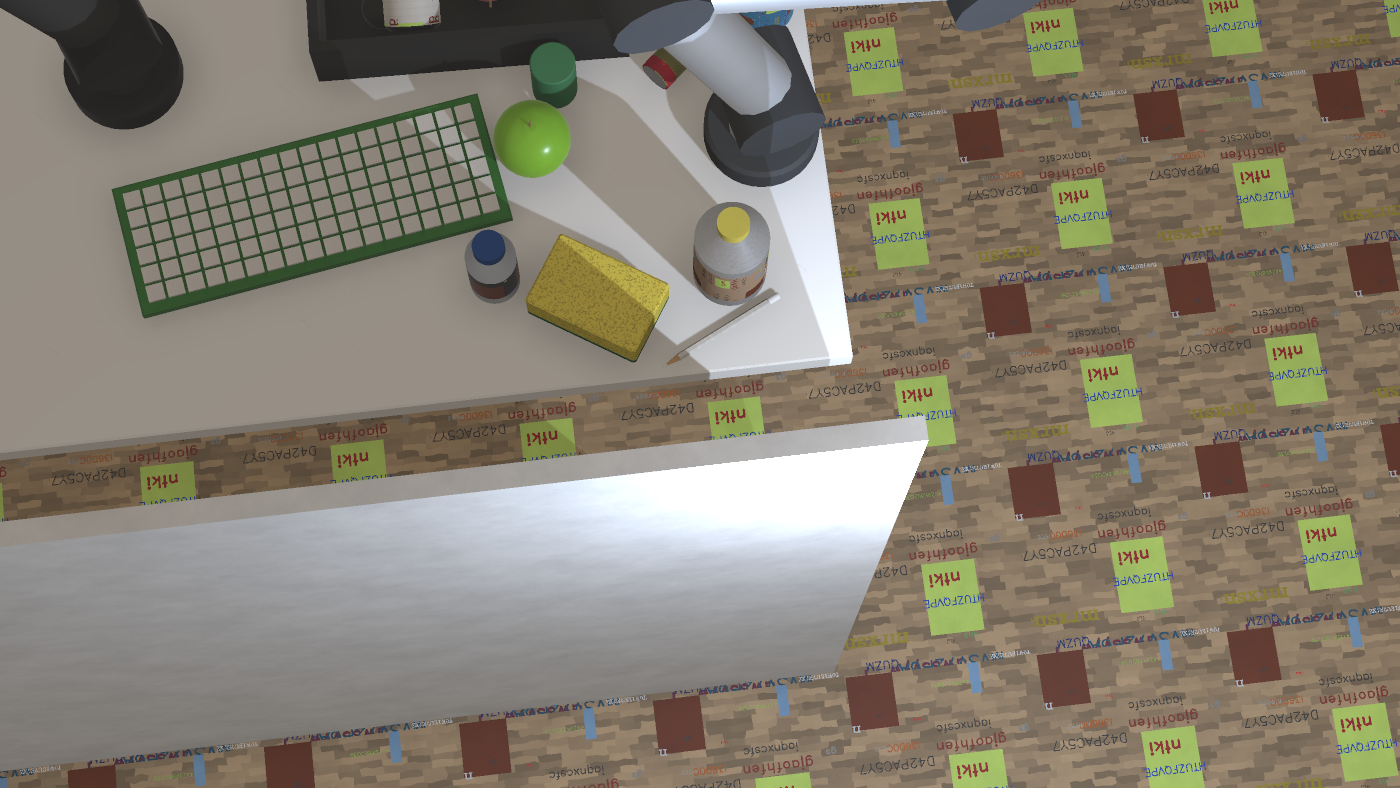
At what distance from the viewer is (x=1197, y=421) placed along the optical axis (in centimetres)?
333.2

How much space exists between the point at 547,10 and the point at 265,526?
701 millimetres

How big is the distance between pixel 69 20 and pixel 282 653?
0.688 m

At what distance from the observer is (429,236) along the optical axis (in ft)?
8.239

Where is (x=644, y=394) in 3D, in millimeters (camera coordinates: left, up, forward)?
(69, -1, 3331)

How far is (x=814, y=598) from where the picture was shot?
2730mm

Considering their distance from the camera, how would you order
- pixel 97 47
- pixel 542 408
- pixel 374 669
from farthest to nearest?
pixel 542 408, pixel 374 669, pixel 97 47

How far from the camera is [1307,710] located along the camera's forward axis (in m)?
3.241

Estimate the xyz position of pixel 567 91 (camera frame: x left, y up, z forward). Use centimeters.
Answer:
(12.6, 28.7, 252.8)

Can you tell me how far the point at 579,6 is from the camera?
2585 millimetres

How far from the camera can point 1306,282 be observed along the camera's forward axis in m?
3.381

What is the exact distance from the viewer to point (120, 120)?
8.272 feet

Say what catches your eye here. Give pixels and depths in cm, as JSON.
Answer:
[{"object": "keyboard", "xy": [311, 205], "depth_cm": 251.7}, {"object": "cylinder", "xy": [553, 74], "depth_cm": 250.0}]

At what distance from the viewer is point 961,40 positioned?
3.459m

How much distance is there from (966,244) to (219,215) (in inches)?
46.54

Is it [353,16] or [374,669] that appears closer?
[353,16]

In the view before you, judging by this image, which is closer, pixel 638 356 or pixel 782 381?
pixel 638 356

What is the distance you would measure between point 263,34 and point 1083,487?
1249 millimetres
